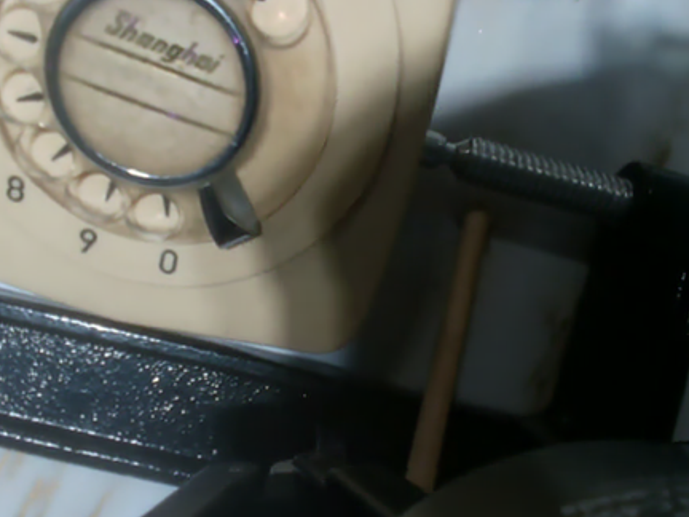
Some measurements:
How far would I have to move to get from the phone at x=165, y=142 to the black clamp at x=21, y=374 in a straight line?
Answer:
103 millimetres.
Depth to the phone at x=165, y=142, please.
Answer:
160 millimetres.
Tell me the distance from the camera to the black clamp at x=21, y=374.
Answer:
217 millimetres.
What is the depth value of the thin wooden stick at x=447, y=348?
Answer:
242 millimetres.
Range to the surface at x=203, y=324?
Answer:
197 millimetres.
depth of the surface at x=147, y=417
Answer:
223 millimetres.
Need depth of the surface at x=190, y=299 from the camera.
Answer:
191 millimetres.
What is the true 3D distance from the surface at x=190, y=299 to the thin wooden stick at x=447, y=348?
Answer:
93 millimetres.
